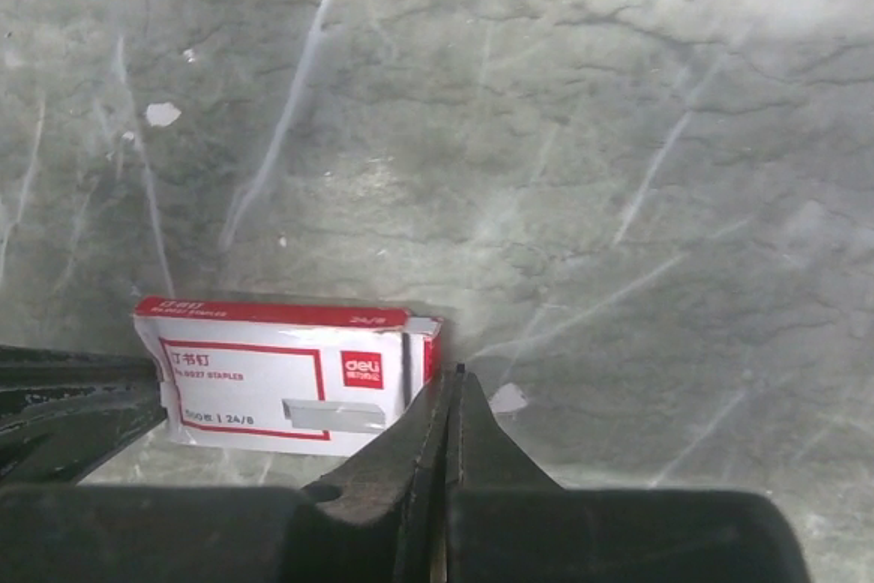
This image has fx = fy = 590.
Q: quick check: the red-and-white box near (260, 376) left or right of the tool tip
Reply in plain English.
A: Left, as far as I can tell.
